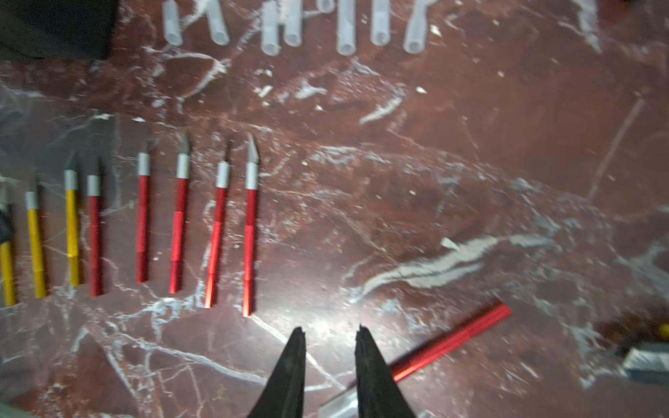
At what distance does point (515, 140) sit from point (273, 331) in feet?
0.70

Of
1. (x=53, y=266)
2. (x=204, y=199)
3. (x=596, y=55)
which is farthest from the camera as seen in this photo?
(x=53, y=266)

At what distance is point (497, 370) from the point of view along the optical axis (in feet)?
0.48

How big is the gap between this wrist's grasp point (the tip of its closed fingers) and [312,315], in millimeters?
88

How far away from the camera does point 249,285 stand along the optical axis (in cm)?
18.8

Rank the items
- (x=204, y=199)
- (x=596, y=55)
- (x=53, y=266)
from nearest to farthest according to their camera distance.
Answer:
(x=596, y=55), (x=204, y=199), (x=53, y=266)

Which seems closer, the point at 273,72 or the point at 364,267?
the point at 364,267

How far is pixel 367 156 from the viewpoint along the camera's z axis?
17.4 centimetres

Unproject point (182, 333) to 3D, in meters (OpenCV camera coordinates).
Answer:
(-0.129, 0.106, 0.208)

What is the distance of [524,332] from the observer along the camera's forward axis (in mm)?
143

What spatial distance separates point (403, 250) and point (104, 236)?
11.51 inches

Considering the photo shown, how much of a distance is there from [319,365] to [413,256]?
0.10 m

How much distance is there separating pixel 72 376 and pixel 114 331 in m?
0.07

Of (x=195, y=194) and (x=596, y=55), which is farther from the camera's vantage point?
(x=195, y=194)

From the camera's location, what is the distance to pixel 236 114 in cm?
20.6

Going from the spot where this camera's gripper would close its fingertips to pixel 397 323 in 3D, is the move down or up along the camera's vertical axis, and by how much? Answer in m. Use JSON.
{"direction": "down", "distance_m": 0.025}

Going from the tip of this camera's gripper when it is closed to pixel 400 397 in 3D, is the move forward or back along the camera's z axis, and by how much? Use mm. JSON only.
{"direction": "back", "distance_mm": 33}

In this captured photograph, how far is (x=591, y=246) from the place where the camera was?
136 mm

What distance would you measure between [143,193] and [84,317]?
0.14 m

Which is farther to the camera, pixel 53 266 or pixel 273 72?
pixel 53 266

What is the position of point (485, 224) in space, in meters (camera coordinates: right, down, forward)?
(0.101, 0.012, 0.151)

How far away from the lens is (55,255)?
0.26 metres

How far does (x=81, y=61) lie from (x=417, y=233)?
39.6cm

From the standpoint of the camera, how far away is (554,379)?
137 mm

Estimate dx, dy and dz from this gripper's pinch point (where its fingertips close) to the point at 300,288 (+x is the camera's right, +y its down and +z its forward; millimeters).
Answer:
(-22, 9, 86)

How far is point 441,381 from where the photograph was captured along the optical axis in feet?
0.50

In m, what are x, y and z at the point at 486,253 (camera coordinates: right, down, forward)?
(0.102, 0.029, 0.150)
